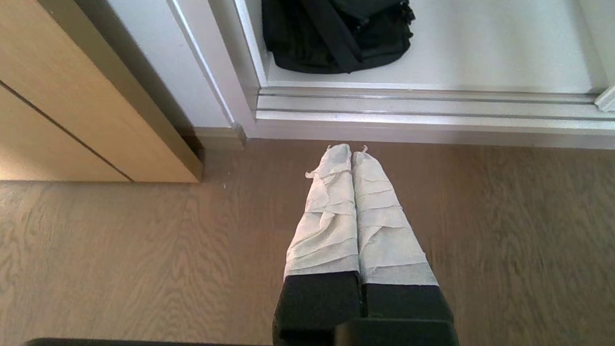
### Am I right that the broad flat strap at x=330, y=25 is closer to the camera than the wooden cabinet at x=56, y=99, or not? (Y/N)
N.

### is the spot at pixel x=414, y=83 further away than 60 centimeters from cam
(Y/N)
Y.

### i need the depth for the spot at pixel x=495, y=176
About 76.1 centimeters.

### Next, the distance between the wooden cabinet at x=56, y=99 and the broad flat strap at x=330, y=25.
About 50.0 centimeters.

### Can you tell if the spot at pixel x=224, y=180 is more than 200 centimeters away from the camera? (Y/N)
N.

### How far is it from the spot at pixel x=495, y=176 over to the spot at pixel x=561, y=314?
About 29.7 centimeters.

